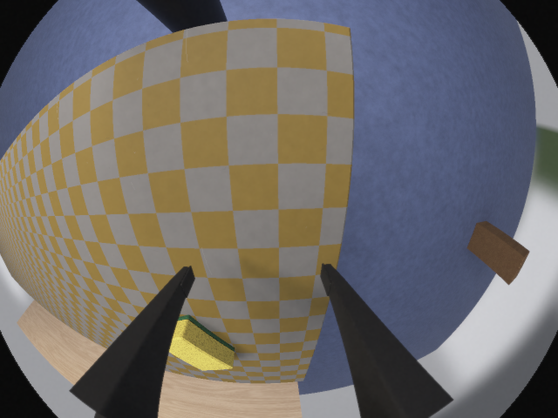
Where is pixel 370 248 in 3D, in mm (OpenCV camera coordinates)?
(592, 255, 1101)

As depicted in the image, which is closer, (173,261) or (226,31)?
(226,31)

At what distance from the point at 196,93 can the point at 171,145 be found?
1.61 inches

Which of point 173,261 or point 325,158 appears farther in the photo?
point 173,261

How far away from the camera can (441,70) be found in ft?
2.145

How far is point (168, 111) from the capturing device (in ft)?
0.343

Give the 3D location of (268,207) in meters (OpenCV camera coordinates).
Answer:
(-0.007, -0.001, 0.137)

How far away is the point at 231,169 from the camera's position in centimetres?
12.5

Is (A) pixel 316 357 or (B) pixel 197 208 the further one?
(A) pixel 316 357

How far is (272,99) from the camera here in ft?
0.356

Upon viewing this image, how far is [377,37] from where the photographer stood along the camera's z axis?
609 mm

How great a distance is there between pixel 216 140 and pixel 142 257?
0.136 m

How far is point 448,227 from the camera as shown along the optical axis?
3.645 feet

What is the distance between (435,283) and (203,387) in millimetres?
2133

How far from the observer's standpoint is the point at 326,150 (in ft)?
0.405

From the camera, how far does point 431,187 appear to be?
3.160 feet

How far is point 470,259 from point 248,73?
2.675 metres

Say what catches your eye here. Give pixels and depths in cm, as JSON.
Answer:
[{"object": "sponge", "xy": [200, 346], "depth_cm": 16.7}]
